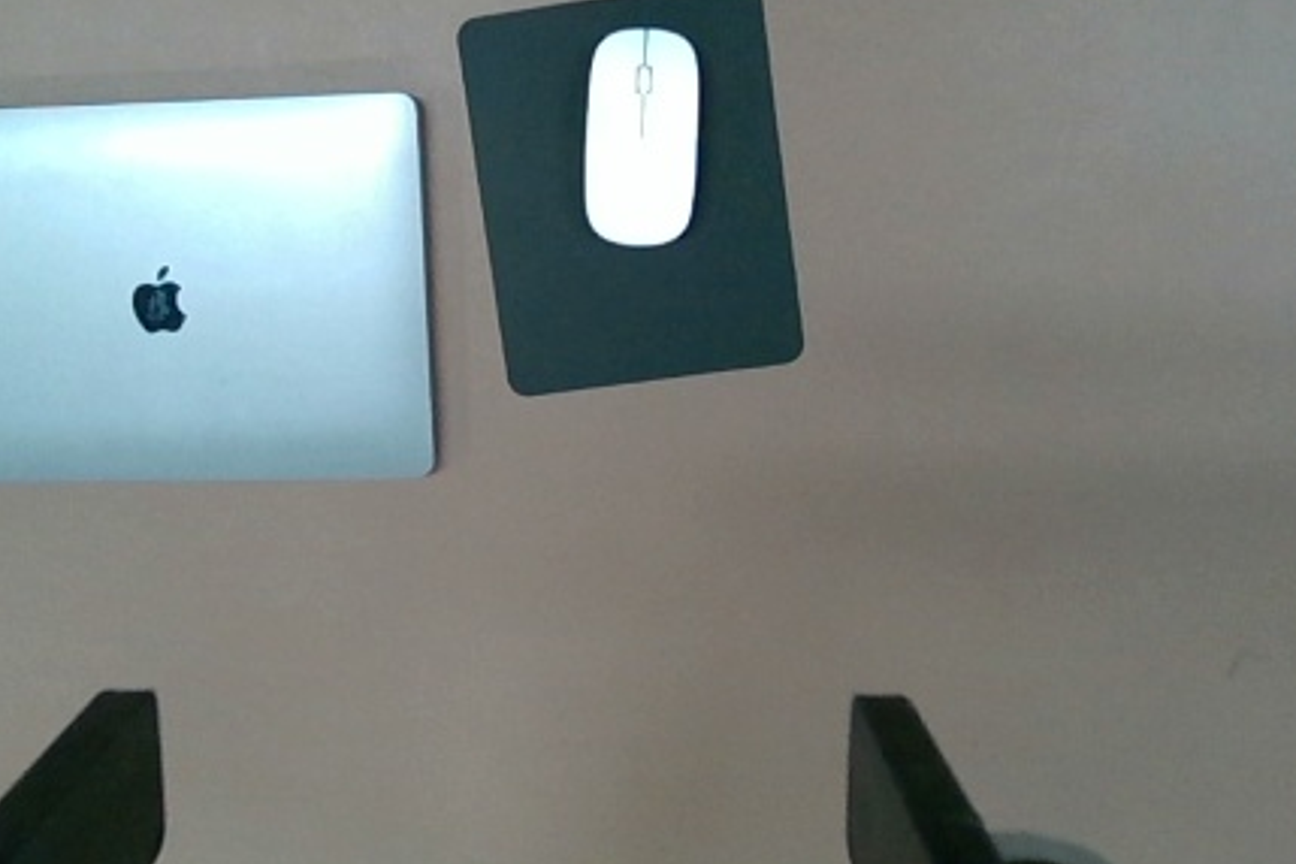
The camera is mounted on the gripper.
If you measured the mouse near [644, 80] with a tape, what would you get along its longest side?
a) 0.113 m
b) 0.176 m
a
